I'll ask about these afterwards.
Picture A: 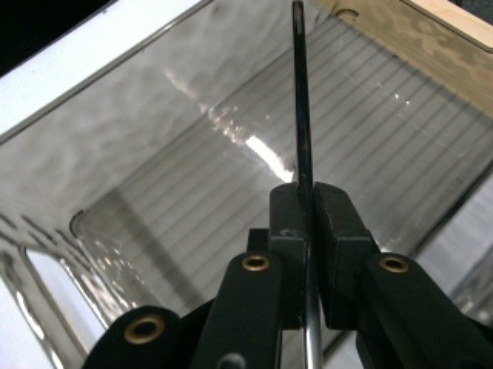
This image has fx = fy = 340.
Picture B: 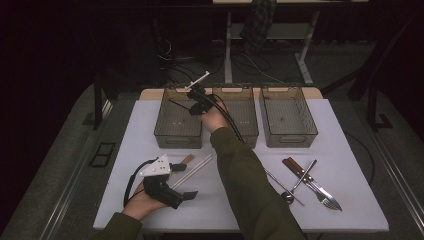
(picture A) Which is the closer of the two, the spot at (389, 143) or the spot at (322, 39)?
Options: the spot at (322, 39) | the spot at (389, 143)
the spot at (389, 143)
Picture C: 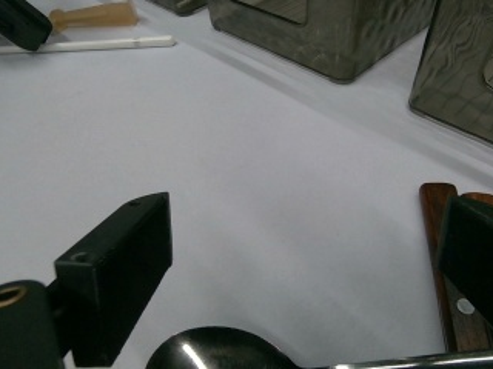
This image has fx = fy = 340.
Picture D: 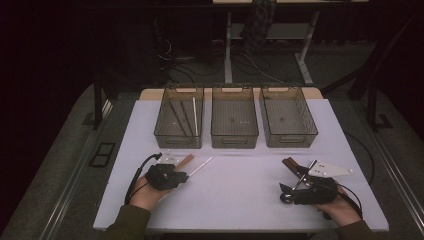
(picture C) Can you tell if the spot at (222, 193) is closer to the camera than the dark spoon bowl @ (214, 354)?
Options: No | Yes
No
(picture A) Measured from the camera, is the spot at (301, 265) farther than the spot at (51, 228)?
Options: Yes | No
No
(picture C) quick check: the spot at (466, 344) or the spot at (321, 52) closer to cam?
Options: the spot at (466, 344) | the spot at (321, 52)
the spot at (466, 344)
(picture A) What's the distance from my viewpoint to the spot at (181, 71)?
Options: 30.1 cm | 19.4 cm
19.4 cm
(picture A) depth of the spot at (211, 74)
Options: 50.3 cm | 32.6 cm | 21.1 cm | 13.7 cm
21.1 cm
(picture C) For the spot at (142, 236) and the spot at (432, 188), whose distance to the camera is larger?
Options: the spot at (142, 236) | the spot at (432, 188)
the spot at (432, 188)
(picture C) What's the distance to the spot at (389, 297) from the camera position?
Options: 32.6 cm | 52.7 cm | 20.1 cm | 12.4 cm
12.4 cm
